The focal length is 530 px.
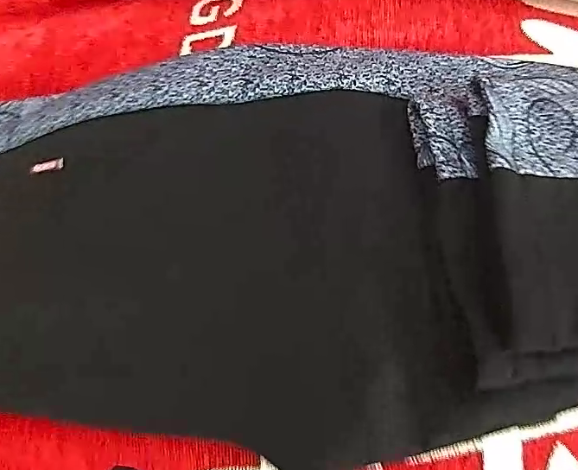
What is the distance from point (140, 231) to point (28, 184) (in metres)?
0.078

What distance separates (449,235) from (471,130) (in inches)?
2.04

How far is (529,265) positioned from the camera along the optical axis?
0.651 feet

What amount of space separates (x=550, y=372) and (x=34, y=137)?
0.924 ft

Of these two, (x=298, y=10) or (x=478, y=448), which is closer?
(x=478, y=448)

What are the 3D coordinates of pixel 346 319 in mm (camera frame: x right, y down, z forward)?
(23, 34, 216)

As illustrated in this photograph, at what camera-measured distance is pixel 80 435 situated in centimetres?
23.6

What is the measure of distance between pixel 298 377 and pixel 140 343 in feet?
0.241

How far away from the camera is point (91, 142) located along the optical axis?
26.2cm

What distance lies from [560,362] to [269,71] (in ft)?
0.622

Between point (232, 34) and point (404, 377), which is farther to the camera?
point (232, 34)

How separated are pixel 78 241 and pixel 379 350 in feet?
0.498

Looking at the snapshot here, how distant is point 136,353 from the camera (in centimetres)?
22.8

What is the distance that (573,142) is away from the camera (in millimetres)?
221

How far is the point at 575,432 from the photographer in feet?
0.698

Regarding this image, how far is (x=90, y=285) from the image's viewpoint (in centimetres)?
24.1

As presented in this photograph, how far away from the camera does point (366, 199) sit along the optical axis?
0.235 meters

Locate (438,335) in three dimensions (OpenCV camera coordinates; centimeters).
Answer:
(6.1, 4.1, 21.1)

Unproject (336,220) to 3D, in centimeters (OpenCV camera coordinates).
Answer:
(2.0, -0.6, 23.3)

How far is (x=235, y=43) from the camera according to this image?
0.990ft

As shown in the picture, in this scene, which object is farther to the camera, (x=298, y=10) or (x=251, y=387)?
(x=298, y=10)
